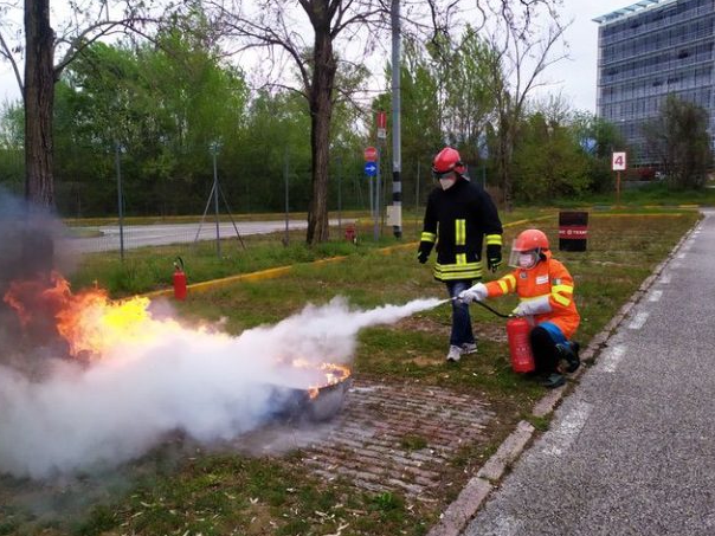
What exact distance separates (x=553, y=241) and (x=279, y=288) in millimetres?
11198

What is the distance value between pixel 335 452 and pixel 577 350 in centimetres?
282

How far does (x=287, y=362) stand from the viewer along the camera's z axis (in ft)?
17.8

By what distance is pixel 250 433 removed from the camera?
4.63 meters

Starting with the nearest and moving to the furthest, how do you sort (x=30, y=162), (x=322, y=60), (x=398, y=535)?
(x=398, y=535)
(x=30, y=162)
(x=322, y=60)

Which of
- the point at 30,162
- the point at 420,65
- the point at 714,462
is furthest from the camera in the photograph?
the point at 420,65

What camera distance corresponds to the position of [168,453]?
13.8 ft

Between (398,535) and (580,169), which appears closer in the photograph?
(398,535)

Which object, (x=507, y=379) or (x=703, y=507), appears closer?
(x=703, y=507)

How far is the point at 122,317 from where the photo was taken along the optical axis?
4743 millimetres

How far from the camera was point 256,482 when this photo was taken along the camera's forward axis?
3.85m

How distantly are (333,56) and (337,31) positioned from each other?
608 mm

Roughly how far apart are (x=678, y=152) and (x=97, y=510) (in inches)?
1989

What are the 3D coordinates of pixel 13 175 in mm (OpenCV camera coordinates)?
(-5725, -1537, 10178)

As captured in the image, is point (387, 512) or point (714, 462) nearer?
point (387, 512)

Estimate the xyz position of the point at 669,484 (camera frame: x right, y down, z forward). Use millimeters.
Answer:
(1865, 1297, 3883)

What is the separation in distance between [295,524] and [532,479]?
1.54m

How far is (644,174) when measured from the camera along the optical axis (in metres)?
53.4

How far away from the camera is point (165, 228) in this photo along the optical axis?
23.6 meters

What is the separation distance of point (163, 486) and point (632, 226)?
2514 cm

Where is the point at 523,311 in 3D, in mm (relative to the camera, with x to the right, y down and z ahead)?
(1530, 403, 5890)

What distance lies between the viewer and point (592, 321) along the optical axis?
8.38 meters

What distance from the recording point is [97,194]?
15.2 meters
